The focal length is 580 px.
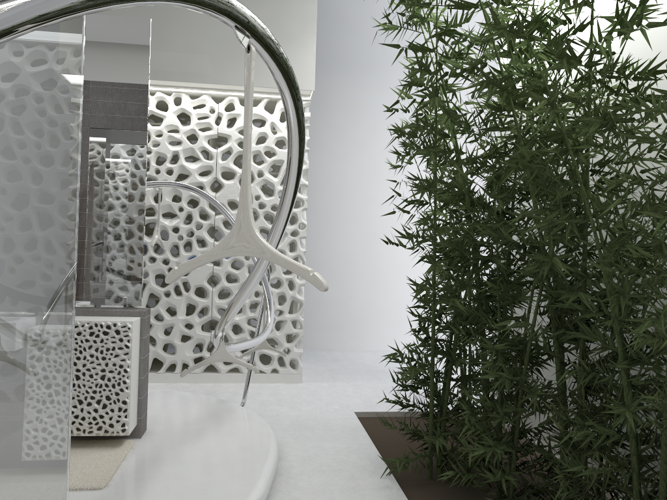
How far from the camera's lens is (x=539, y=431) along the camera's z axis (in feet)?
11.0

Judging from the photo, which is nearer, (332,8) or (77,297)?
(77,297)

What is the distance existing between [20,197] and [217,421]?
2.88m

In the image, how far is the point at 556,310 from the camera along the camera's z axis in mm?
3008

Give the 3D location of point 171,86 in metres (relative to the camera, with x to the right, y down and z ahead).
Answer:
(-1.72, -1.73, 6.14)

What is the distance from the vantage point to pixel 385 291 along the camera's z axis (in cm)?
878

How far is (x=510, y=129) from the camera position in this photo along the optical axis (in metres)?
3.15

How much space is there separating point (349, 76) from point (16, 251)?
24.8 feet

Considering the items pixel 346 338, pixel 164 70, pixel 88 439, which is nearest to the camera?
pixel 88 439

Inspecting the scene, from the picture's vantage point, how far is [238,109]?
6.27 metres

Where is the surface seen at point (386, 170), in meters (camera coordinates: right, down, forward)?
(0.81, -1.21, 8.80)

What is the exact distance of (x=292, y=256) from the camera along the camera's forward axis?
634cm

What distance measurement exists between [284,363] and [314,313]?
1801 mm

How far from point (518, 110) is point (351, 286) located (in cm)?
576

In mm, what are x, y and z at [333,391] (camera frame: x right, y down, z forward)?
(-3, 1468, 5987)

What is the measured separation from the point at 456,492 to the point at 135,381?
7.07ft

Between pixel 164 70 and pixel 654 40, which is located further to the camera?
pixel 164 70

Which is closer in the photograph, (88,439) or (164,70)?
(88,439)

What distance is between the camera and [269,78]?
5924 mm

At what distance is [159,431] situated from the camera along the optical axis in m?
3.99

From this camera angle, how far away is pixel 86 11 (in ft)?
3.12

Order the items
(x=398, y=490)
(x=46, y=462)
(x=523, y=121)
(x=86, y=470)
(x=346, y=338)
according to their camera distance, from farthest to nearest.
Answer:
(x=346, y=338) → (x=398, y=490) → (x=86, y=470) → (x=523, y=121) → (x=46, y=462)

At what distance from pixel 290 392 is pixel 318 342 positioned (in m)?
2.78
